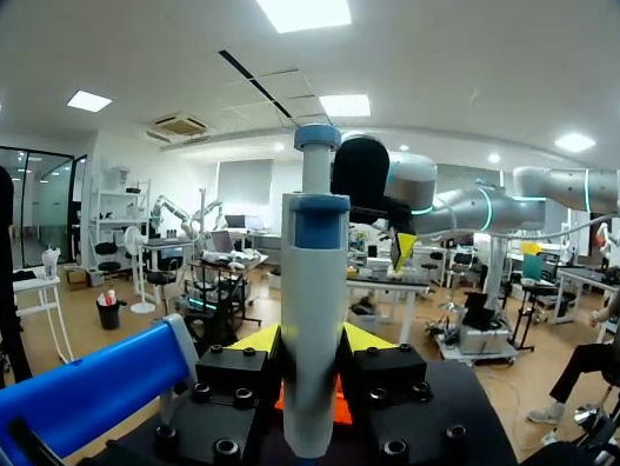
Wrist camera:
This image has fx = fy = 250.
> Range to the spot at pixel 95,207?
3.13 meters.
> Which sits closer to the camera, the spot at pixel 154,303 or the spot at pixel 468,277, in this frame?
The spot at pixel 154,303.
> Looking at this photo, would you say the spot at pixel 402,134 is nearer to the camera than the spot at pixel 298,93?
No.
